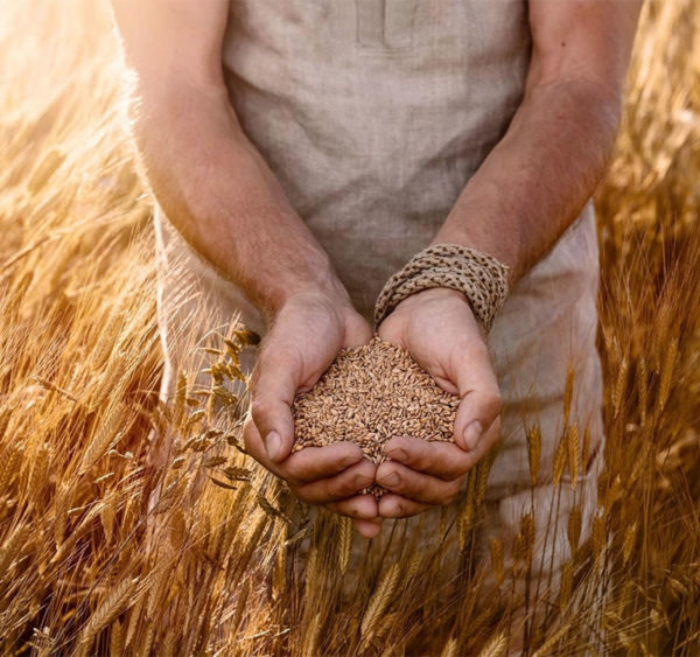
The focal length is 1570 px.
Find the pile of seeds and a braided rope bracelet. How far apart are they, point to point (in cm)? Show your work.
Pile of seeds: at (373, 402), depth ≈ 101.4 cm
Braided rope bracelet: at (449, 275), depth ≈ 101.1 cm
Difference across the image ≈ 9.5 cm
Depth difference = 101.4 - 101.1 = 0.3 cm
Distance = √(difference across the image² + depth difference²) = √(9.5² + 0.3²) = 9.5 cm
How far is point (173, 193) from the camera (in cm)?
110.4
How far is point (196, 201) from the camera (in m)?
1.087
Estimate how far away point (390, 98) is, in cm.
114.4
